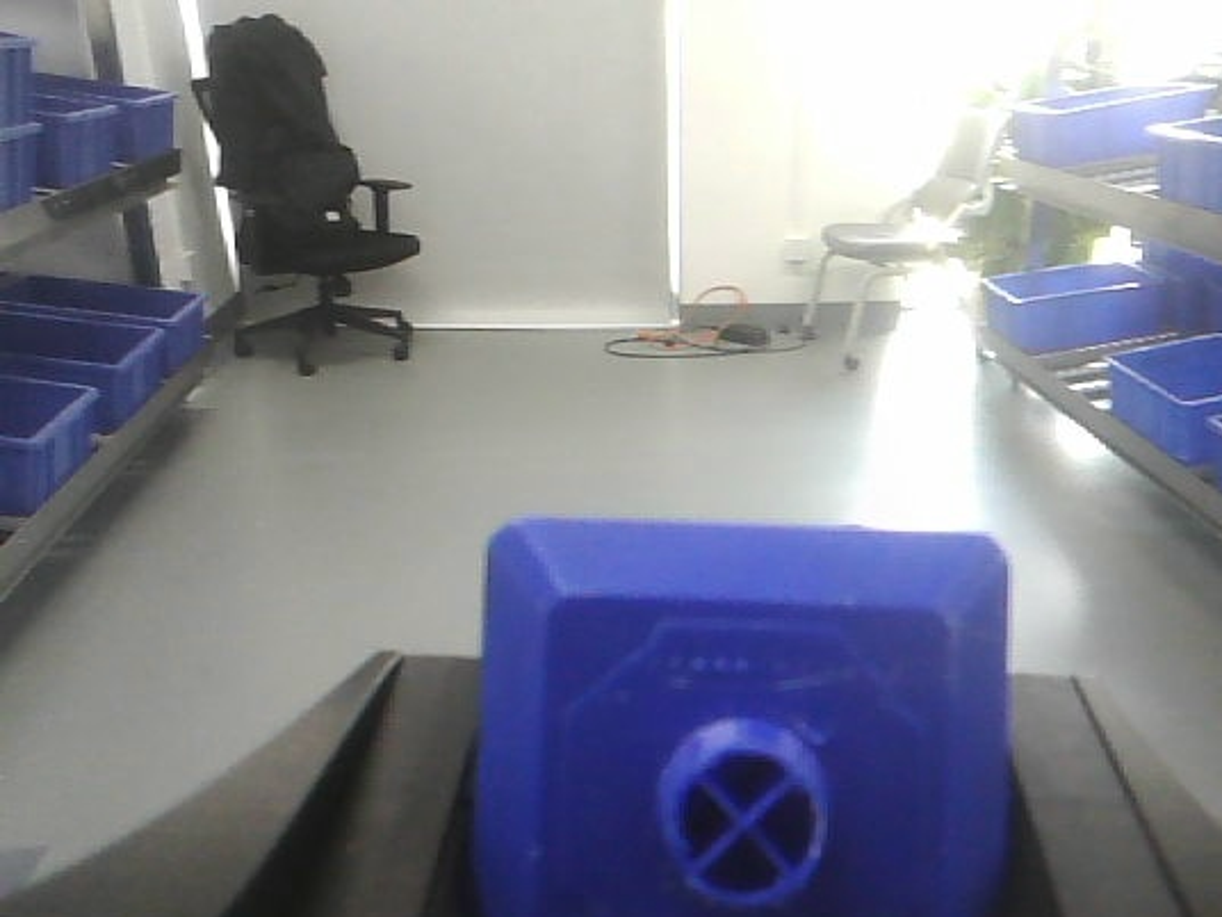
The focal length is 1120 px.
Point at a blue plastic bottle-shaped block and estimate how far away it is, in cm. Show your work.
Location: (742, 826)
Endpoints: (477, 780), (1008, 800)
Size in pixels = √((1008 - 477)² + (800 - 780)²) = 531 px
Actual size ≈ 4.2 cm
Distance from the camera = focal length · actual size / size in pixels = 1120 · 4.2 / 531 = 8.9 cm
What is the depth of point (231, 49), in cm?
368.6
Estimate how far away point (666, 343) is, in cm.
410.8
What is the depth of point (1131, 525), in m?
2.654
